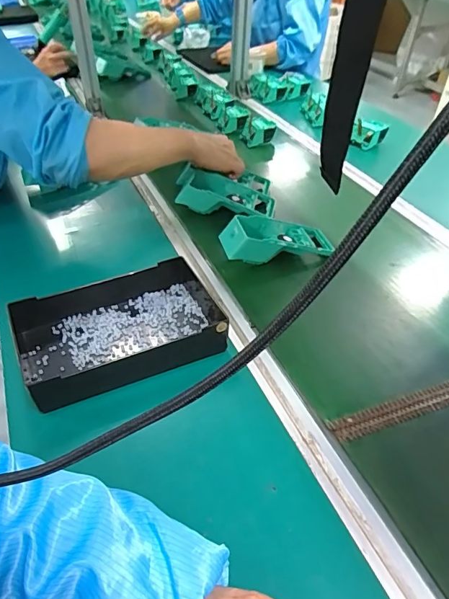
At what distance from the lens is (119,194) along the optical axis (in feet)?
3.018

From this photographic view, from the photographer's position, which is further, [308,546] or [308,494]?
[308,494]

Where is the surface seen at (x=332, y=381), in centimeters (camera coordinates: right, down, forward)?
(16.8, 13.5, 65.2)

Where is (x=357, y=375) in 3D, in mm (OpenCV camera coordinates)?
(202, 123, 642)

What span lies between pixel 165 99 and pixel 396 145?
773mm

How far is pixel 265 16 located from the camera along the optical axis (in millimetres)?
1682

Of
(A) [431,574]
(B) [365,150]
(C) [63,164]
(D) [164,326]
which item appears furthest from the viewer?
(B) [365,150]

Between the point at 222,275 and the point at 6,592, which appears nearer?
the point at 6,592

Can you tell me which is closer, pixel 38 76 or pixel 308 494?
pixel 308 494

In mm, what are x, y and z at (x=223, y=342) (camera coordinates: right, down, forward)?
(-4, 63, 556)

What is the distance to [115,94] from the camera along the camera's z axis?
1.622 m

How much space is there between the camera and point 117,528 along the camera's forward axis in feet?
1.036

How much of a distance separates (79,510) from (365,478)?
0.974ft

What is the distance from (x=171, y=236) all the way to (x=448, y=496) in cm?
60.0

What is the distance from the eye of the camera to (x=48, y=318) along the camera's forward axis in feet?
1.935

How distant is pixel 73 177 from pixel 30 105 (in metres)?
0.113

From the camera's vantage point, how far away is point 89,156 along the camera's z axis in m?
0.725

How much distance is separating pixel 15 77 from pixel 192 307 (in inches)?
17.37

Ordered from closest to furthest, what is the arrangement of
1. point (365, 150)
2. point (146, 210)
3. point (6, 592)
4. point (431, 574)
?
1. point (6, 592)
2. point (431, 574)
3. point (146, 210)
4. point (365, 150)

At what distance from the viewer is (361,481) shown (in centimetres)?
42.5

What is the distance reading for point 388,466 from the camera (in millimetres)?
443

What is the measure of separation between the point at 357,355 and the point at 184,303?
278 millimetres

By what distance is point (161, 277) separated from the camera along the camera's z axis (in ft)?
2.092
